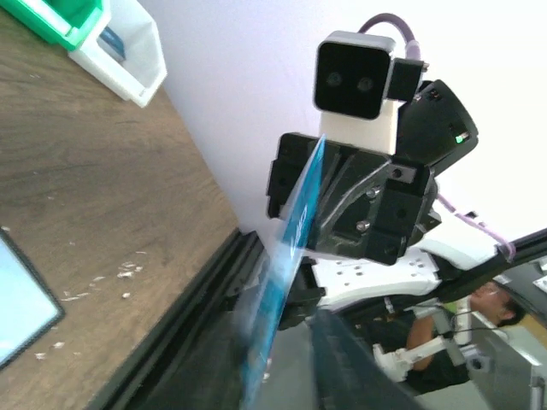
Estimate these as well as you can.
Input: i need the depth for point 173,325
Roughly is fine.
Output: 0.40 metres
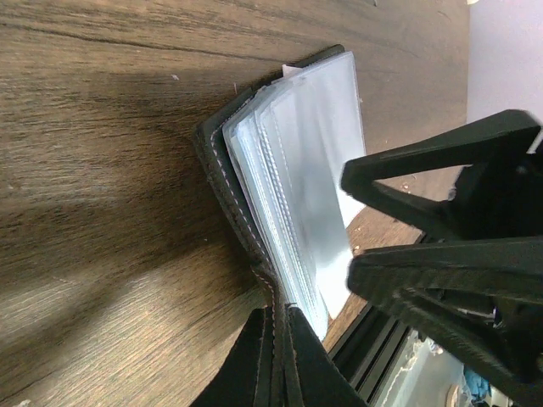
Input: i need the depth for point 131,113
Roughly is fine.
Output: 0.10 metres
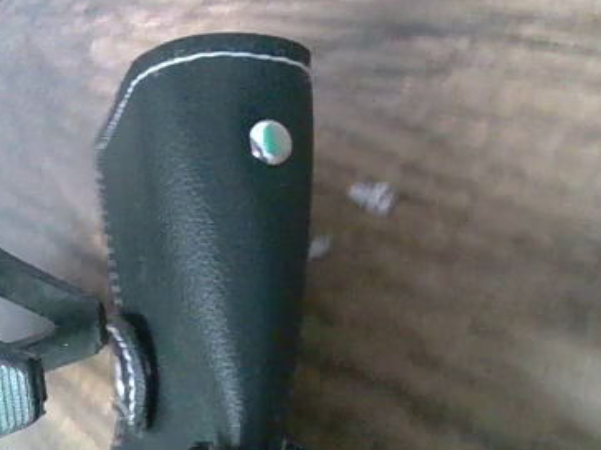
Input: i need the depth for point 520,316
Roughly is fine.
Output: 0.11 metres
